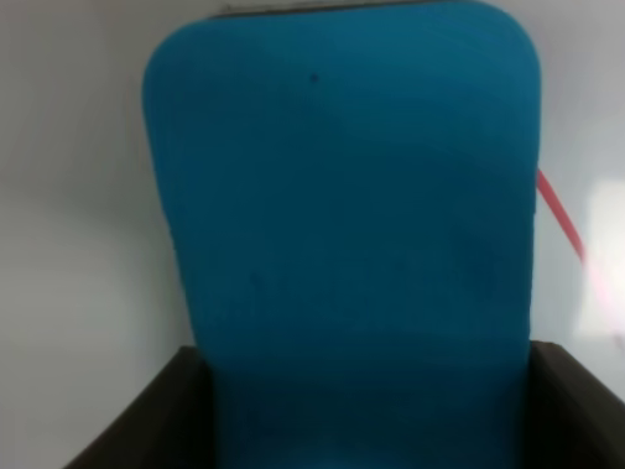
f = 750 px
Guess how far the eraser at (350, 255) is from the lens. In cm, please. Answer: 11.1
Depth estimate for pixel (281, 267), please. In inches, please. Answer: 4.4
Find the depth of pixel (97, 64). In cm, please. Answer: 16.5
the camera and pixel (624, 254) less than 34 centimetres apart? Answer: Yes.
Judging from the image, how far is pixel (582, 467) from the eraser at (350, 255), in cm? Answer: 4.3
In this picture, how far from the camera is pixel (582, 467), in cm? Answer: 10.0
